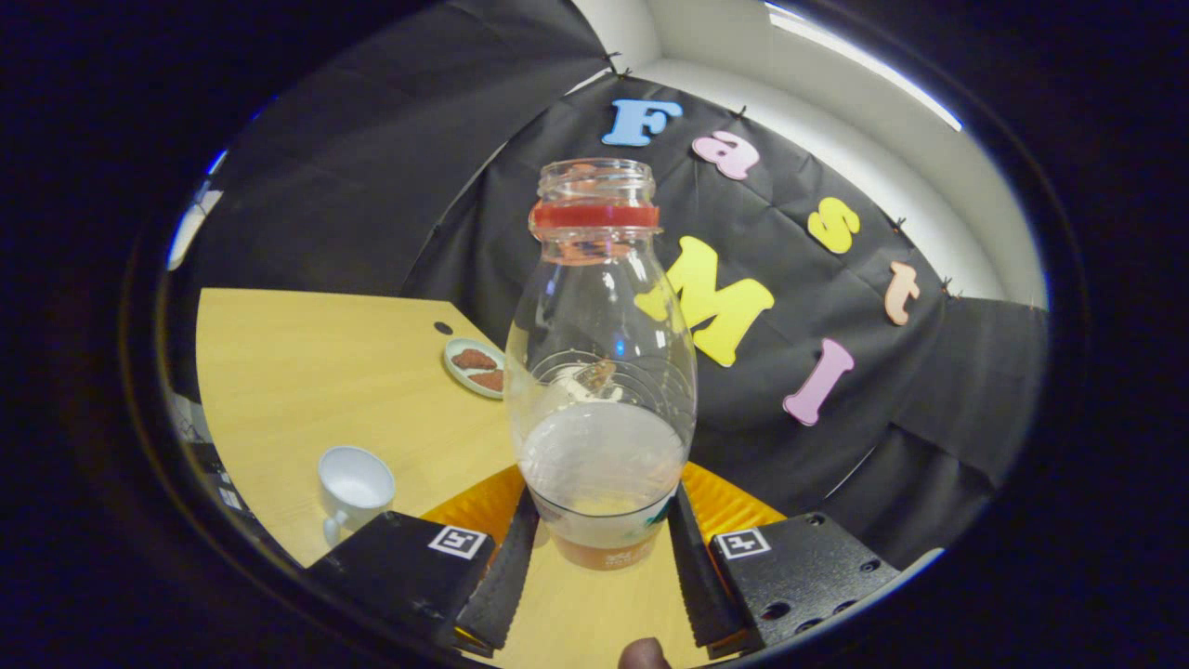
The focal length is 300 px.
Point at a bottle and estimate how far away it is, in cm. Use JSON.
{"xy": [600, 398], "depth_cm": 7.9}
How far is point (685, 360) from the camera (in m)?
0.087
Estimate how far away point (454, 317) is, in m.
0.887
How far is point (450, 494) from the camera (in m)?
0.339
